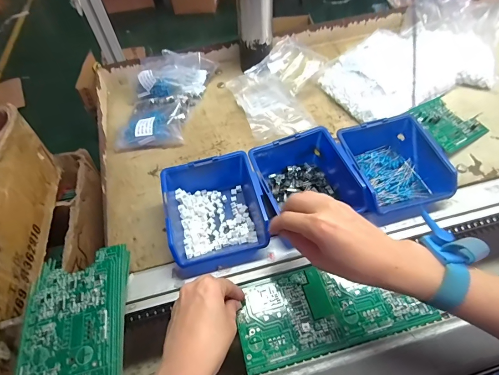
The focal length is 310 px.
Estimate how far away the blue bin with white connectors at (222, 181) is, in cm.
41.0
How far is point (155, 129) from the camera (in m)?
0.510
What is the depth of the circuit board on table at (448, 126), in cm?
51.6
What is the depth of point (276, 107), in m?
0.543
